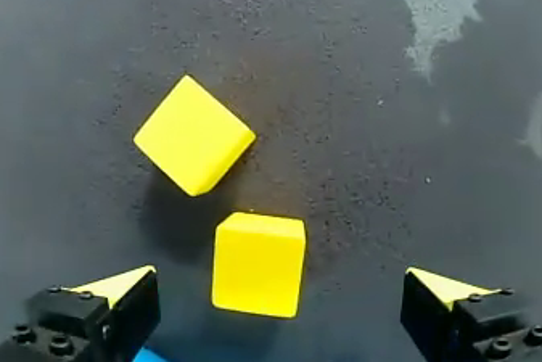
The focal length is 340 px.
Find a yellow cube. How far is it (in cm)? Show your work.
Location: (193, 139)
Opposite edges: (164, 171), (221, 105)
Size in pixels = √((221 − 164)² + (171 − 105)²) = 87 px
Real size ≈ 3.0 cm
Depth = focal length × real size ÷ size in pixels = 340 × 3.0 ÷ 87 = 11.7 cm
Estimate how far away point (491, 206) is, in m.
0.135
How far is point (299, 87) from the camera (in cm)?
14.0
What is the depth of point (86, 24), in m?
0.145
